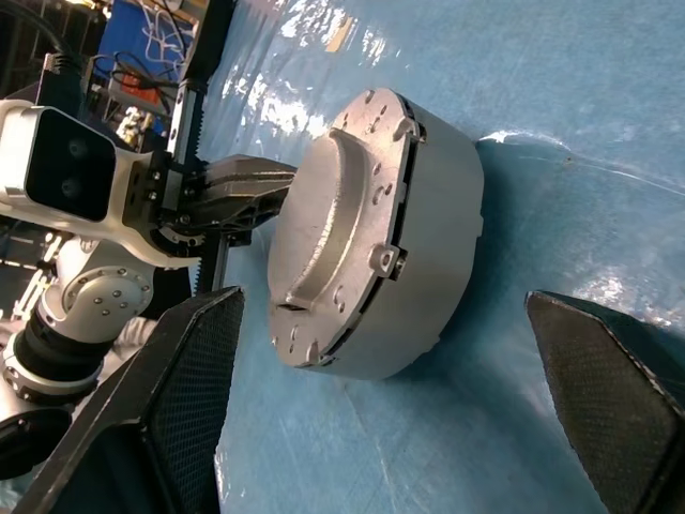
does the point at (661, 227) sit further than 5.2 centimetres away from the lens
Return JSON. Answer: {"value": true}
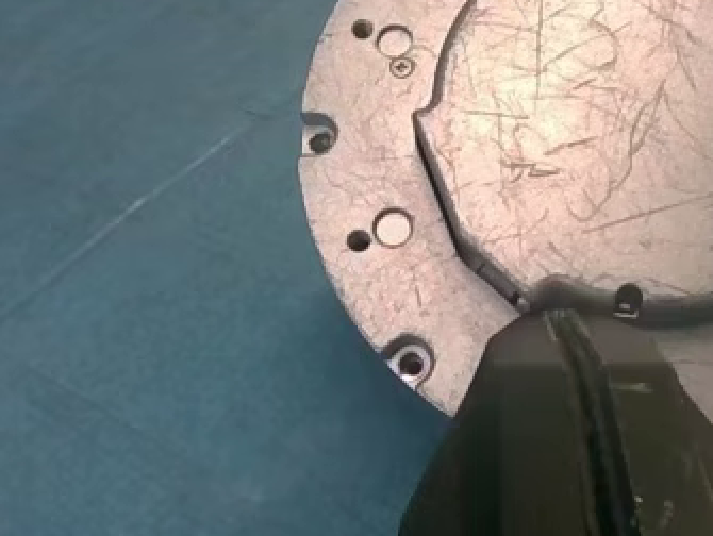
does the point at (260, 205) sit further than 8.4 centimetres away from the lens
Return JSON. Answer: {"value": true}
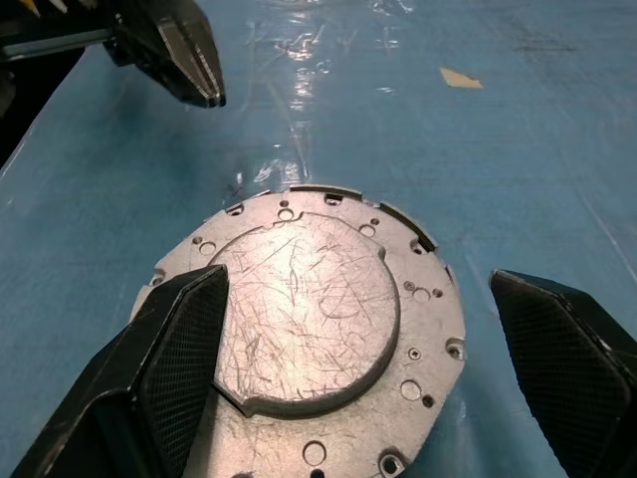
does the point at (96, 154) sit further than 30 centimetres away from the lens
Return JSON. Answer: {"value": false}
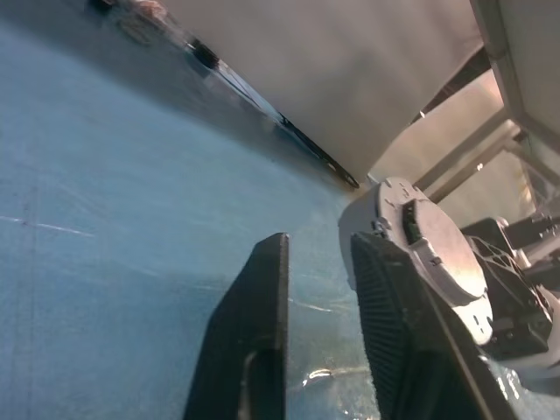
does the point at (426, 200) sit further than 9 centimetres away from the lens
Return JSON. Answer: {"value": true}
